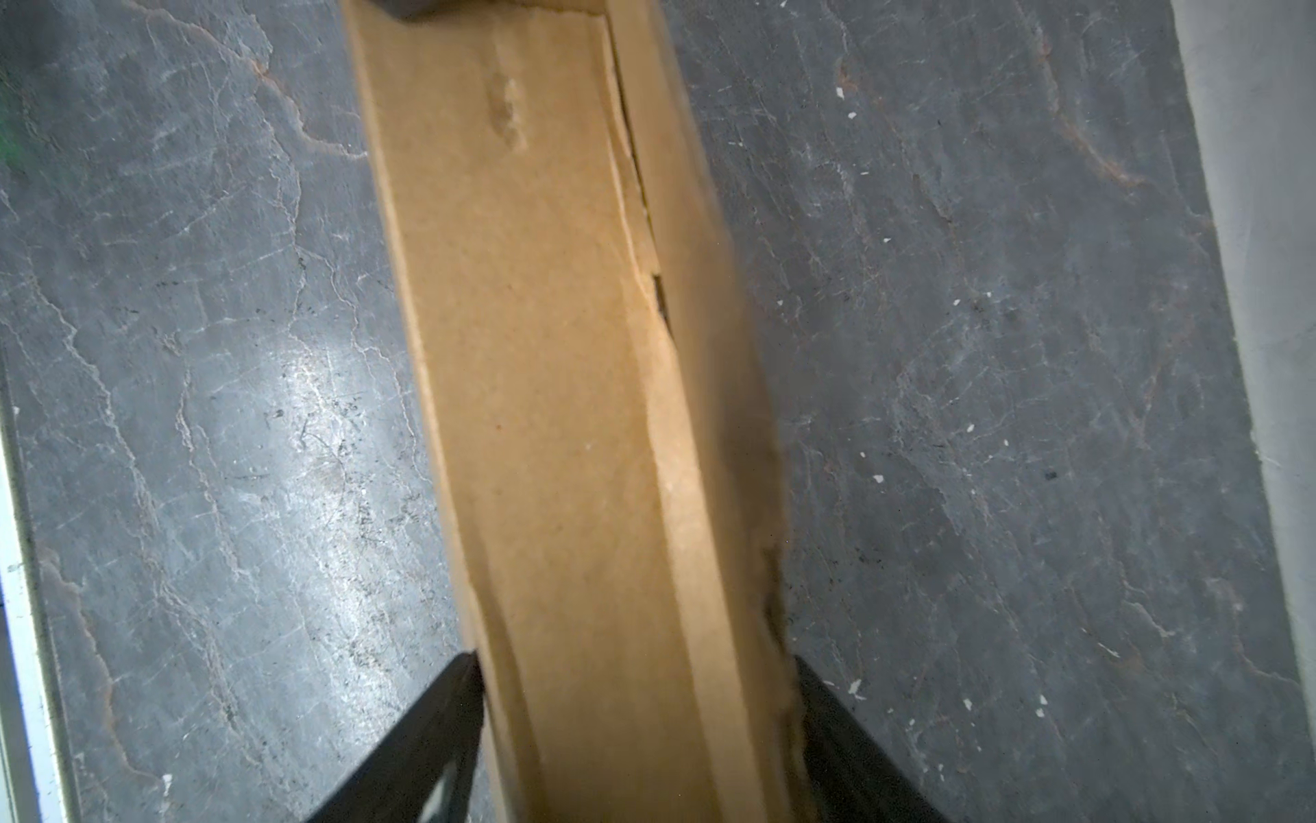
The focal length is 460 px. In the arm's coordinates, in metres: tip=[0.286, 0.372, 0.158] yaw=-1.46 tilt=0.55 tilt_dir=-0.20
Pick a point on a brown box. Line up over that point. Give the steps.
Brown box: at (596, 409)
Where the gripper would land: (570, 532)
Error right in the picture ≈ -0.008 m (measured parallel to the ground, though from here the point appears right of the landing spot)
Error up in the picture ≈ 0.050 m
Picture right, in the arm's axes = (cos(yaw), sin(yaw)) = (cos(-1.46), sin(-1.46)) = (0.111, -0.994)
Picture up, in the arm's axes = (-sin(yaw), cos(yaw)) = (0.994, 0.111)
Move = error right × picture right + error up × picture up = -0.008 × (0.111, -0.994) + 0.050 × (0.994, 0.111) = (0.049, 0.014) m
New position = tip + move = (0.286, 0.372) + (0.049, 0.014) = (0.335, 0.386) m
Distance to move = √(0.049² + 0.014²) = 0.051 m
Already lined up (within 0.02 m)? 0.051 ≥ 0.02, so no
